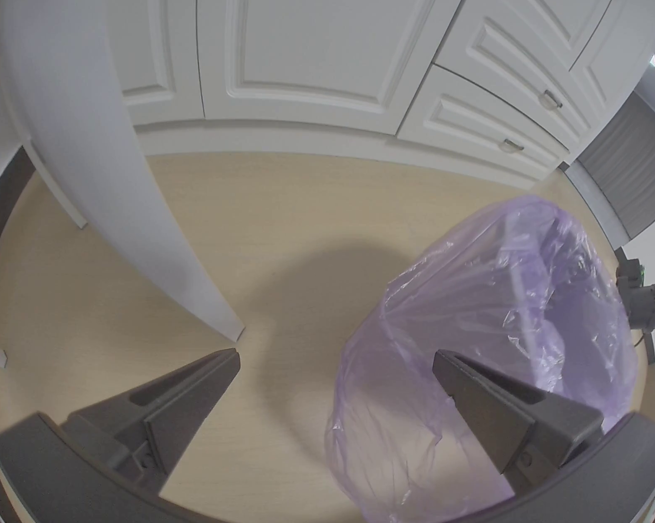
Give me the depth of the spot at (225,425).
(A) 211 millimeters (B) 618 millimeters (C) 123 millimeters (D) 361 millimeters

(A)

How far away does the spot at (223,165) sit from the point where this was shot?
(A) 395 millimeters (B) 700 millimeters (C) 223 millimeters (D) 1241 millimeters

(A)

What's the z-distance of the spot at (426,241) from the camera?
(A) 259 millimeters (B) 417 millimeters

(B)

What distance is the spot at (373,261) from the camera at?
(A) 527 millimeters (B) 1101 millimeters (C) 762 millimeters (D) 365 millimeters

(D)

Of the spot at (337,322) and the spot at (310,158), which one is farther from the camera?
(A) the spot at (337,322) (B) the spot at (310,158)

(B)

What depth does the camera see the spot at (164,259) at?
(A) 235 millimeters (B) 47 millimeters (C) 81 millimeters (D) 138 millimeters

(C)

